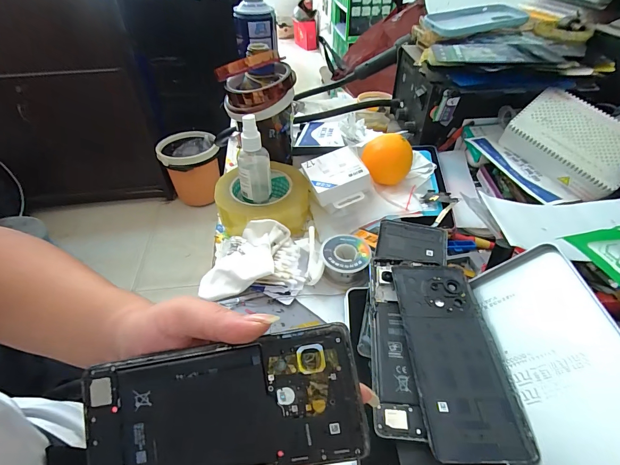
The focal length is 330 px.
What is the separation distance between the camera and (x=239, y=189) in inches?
17.76

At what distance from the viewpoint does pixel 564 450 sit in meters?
0.22

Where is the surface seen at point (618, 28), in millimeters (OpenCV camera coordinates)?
(458, -302, 489)

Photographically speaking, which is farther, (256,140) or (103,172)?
(103,172)

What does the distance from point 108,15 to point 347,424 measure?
1.47 metres

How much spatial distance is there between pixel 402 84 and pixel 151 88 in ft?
3.66

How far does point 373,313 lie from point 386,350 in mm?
36

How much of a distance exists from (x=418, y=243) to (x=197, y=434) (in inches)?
10.60

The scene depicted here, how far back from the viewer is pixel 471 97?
46.4 centimetres

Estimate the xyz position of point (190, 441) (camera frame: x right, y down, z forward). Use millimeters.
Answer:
(-68, 120, 189)

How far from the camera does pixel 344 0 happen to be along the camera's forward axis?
5.647 ft

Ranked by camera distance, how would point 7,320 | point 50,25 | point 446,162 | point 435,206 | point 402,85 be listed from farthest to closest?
point 50,25
point 402,85
point 446,162
point 435,206
point 7,320

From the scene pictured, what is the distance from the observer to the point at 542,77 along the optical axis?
1.432 feet

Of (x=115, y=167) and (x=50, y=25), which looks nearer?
(x=50, y=25)

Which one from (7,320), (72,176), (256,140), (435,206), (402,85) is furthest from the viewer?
(72,176)

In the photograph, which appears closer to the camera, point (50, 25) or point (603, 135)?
point (603, 135)

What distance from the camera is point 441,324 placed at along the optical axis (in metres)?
0.28

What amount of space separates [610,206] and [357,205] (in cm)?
27.9

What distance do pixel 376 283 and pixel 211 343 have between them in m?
0.18

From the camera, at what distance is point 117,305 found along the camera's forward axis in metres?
0.24

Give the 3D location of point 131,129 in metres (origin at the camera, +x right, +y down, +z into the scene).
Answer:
(-0.765, -0.441, 1.413)

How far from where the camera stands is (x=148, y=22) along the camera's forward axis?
128.5 centimetres

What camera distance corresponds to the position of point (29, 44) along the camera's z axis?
3.880 ft
